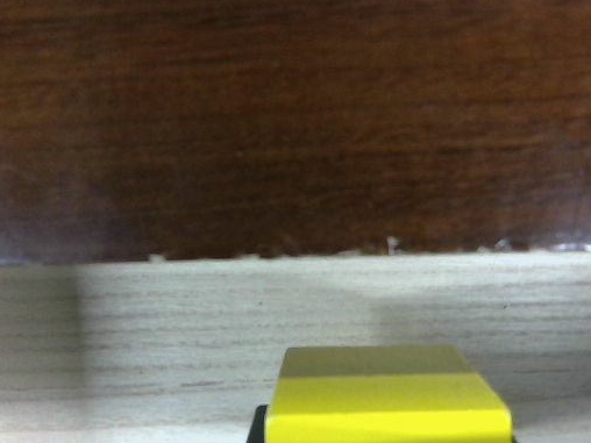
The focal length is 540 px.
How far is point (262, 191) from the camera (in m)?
0.10
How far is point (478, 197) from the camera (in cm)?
10.6
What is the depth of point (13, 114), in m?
0.10
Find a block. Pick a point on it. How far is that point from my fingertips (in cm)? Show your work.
Where the fingertips would meet: pixel (371, 431), depth ≈ 16.0 cm
Block: pixel (379, 430), depth ≈ 11.1 cm
Forward = object depth − fingertip depth = 11.1 − 16.0 = -4.9 cm
Right of the fingertips ≈ -0.2 cm
Down from the fingertips ≈ -1.8 cm
Straight-line distance = √(forward² + right² + down²) = √((-4.9)² + (-0.2)² + (-1.8)²) = 5.2 cm
